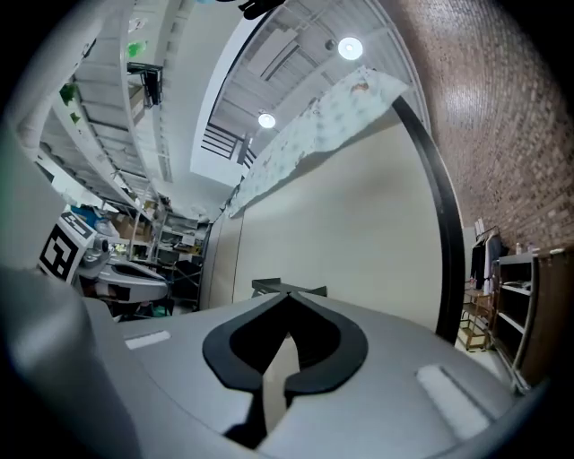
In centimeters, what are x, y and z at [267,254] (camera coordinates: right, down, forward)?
(-7.8, 11.5, 50.9)

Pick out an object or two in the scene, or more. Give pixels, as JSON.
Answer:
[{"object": "holder", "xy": [265, 285]}]

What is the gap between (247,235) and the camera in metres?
0.741

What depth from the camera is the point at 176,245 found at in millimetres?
2703

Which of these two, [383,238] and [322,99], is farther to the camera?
[322,99]

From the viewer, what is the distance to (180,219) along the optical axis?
288.1cm

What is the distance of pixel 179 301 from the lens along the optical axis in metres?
1.705

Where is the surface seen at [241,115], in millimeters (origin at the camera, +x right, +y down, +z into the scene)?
(-1688, -3973, 4019)

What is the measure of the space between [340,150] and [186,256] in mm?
3720

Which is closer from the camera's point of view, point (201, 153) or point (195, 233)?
point (201, 153)

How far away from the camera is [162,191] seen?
2710 millimetres

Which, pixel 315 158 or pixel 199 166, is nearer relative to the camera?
pixel 315 158

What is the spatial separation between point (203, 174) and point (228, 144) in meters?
1.209

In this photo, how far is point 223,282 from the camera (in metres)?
0.959

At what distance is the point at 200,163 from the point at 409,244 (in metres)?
3.294

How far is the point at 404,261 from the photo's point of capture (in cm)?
17.7

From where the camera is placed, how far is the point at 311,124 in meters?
0.439

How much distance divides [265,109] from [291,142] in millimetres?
4987
